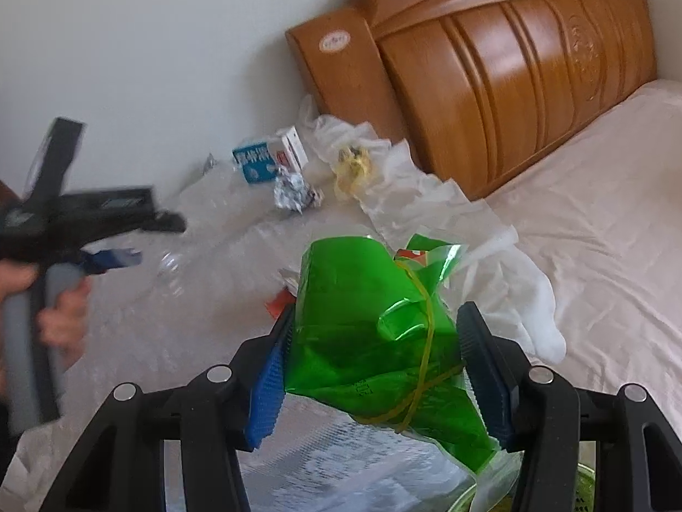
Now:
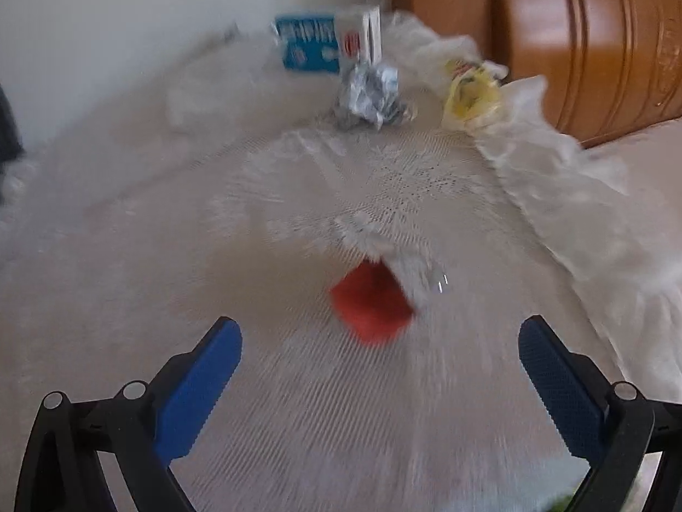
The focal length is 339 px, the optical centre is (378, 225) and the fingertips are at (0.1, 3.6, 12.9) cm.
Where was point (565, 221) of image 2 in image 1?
[410, 236]
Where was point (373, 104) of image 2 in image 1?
[292, 198]
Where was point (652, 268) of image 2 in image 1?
[478, 245]
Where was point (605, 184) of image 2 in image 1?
[442, 202]
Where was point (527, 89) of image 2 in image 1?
[397, 154]
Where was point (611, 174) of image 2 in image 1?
[450, 194]
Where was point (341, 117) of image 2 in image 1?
[280, 210]
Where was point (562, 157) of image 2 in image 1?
[421, 193]
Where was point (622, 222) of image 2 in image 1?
[451, 223]
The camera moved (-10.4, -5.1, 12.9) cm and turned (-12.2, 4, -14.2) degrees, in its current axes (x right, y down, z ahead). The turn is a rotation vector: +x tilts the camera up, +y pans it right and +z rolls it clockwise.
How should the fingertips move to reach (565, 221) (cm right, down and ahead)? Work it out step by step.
Same point in image 1: (410, 236)
Lens distortion: too large to triangulate
Depth by eye ≈ 19.4 cm
Right of the camera ≈ 12.0 cm
Down from the camera ≈ -0.3 cm
Offset = (right, down, depth) - fingertips = (12.0, -0.3, 19.4) - (0.1, 3.6, 12.9) = (11.9, -3.9, 6.5) cm
Would closing now pinch that exact spot? no
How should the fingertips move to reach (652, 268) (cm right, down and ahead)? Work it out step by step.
Same point in image 1: (478, 245)
Lens distortion: too large to triangulate
Depth by eye ≈ 15.6 cm
Right of the camera ≈ 16.8 cm
Down from the camera ≈ 2.6 cm
Offset = (right, down, depth) - fingertips = (16.8, 2.6, 15.6) - (0.1, 3.6, 12.9) = (16.7, -1.0, 2.7) cm
Would closing now pinch that exact spot? no
